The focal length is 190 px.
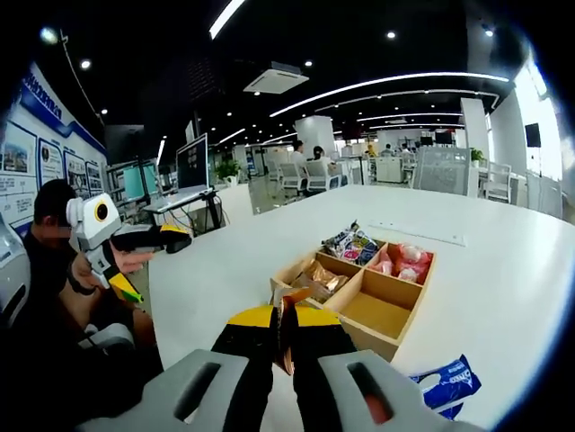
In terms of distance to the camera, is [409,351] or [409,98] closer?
[409,351]

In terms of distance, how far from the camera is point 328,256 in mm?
311

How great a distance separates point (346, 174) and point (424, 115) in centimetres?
416.8

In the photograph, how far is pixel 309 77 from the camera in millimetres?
3002

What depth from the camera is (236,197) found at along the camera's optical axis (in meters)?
2.112

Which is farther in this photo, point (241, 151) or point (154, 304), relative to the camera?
point (241, 151)

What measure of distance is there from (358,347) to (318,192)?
3236 mm

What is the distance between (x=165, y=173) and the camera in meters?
4.795

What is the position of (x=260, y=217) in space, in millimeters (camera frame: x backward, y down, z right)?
(-768, -10, -96)

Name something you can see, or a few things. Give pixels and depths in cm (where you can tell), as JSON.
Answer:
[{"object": "small brown snack packet", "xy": [287, 310], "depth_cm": 10.0}, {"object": "blue cookie packet", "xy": [449, 382]}, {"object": "wooden tray", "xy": [364, 301], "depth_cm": 24.4}]

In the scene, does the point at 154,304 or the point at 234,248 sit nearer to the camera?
the point at 154,304

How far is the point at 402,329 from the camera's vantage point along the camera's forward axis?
0.457 feet

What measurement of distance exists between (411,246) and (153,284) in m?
0.545

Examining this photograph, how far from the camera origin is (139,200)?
48.64 inches

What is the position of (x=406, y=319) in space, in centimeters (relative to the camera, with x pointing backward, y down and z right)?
(-18.6, 13.2, 16.3)

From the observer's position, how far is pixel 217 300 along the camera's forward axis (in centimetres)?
30.4

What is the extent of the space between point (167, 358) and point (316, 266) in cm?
26.3

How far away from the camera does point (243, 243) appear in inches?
21.15
